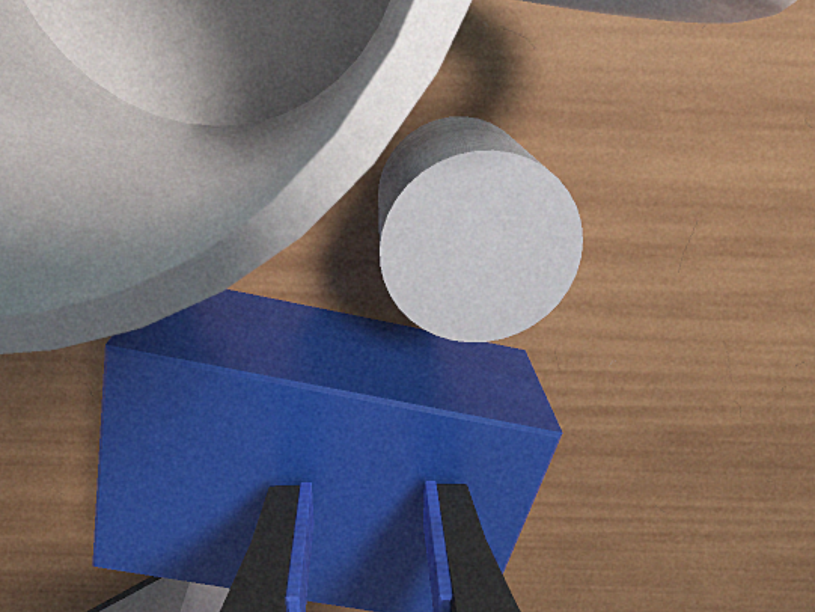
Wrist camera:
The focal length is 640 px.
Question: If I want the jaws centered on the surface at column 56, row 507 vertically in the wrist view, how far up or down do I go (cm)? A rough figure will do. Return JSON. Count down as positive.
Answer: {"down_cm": 3}

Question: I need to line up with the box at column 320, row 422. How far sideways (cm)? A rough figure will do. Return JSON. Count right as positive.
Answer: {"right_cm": -1}

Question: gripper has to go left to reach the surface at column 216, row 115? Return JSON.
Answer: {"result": true}

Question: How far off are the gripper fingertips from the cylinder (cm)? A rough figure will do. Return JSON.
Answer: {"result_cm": 6}

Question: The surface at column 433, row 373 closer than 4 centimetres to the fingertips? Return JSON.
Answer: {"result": true}

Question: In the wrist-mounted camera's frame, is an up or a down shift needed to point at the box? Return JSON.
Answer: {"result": "up"}

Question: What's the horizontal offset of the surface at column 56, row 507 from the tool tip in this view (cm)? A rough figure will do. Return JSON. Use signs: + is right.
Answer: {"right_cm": -8}

